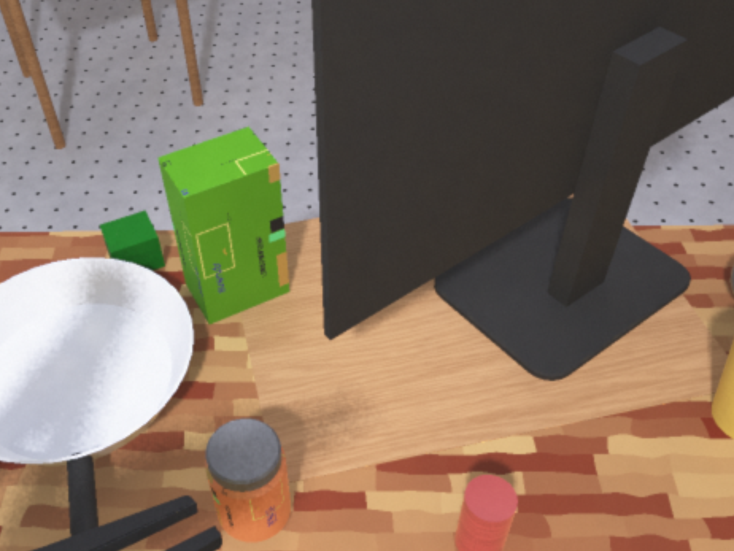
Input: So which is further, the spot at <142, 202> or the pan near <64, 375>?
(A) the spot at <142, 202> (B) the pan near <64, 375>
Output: A
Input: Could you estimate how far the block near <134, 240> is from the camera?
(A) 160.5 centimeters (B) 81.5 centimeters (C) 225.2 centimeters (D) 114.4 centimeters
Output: B
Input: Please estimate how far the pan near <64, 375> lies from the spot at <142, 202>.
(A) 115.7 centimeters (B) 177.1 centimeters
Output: A
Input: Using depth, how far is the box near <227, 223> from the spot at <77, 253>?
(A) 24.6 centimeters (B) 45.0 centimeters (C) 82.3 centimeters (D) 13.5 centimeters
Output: A
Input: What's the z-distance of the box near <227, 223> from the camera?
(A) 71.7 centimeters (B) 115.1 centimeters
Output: A
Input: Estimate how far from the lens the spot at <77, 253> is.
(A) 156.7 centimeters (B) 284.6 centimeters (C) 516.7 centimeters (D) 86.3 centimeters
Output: D
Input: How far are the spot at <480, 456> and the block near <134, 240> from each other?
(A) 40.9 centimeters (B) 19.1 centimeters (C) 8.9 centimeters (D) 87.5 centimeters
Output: A
